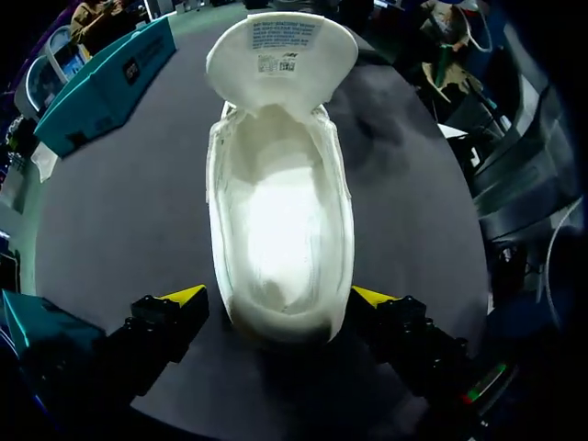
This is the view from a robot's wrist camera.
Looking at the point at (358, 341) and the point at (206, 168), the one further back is the point at (206, 168).
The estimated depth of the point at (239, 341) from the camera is 0.160m.
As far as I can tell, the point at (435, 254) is 0.192m from the camera.
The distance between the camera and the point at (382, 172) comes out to 0.222m.
